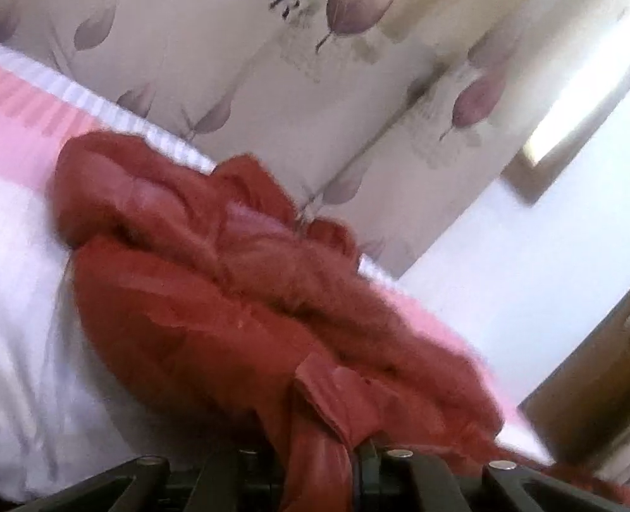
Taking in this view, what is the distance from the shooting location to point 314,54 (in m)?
0.692

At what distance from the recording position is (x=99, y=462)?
0.202 metres

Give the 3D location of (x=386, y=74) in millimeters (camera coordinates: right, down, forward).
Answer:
(114, -303, 735)

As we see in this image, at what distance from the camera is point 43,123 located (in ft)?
1.550

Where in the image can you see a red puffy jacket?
(187,278)

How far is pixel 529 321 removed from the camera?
1054mm

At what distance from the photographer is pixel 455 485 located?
3.17 inches

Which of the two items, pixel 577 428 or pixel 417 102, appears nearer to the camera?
pixel 417 102

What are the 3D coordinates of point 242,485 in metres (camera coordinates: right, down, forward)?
(-0.015, 0.045, 0.085)

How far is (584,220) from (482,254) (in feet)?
0.900

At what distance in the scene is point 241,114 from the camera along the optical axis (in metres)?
0.736

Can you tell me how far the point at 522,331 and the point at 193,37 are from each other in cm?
96.0

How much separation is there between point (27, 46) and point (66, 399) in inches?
25.66

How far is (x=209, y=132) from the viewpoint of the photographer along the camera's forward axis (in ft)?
2.436

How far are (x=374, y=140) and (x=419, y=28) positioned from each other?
0.212 metres

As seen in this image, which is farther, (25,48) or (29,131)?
(25,48)

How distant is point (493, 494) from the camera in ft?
0.249

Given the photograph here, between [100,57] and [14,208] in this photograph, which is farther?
[100,57]
